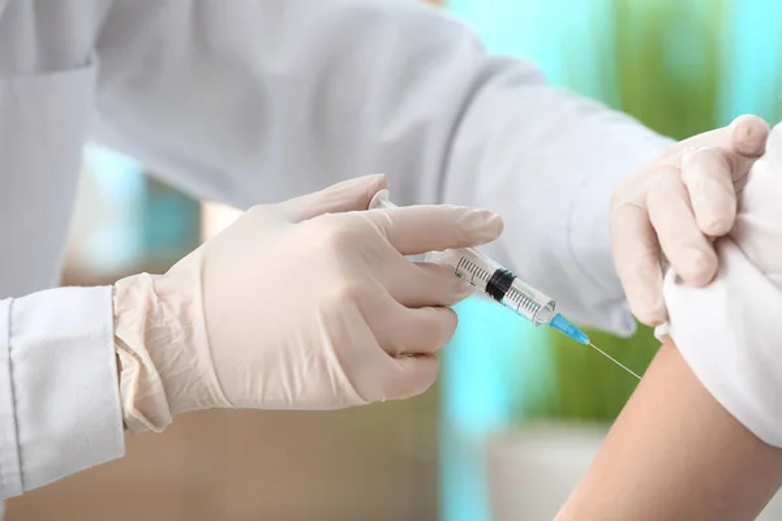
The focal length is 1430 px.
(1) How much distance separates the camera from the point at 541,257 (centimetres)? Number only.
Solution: 84.4
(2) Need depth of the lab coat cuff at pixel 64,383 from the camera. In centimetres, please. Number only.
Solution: 63.4
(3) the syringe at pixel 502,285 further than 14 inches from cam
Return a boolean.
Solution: True
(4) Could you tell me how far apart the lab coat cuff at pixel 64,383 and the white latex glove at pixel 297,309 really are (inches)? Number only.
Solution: 4.3
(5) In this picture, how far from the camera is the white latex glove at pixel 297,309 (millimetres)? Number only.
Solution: 636
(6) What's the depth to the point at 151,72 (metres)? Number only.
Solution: 0.888
